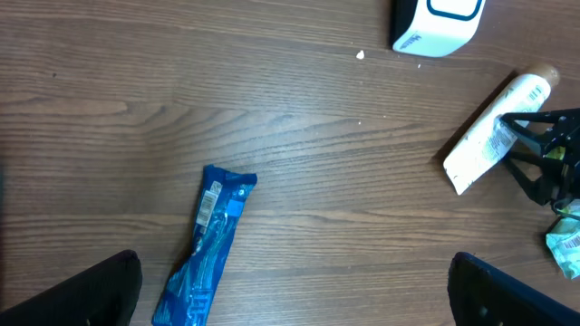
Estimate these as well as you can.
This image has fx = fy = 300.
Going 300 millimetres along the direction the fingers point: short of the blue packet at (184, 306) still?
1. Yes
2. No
2.
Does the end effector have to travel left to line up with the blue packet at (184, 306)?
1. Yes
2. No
1.
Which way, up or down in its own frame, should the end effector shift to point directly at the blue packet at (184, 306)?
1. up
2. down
2.
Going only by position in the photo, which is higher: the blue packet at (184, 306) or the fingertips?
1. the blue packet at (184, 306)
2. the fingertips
2.
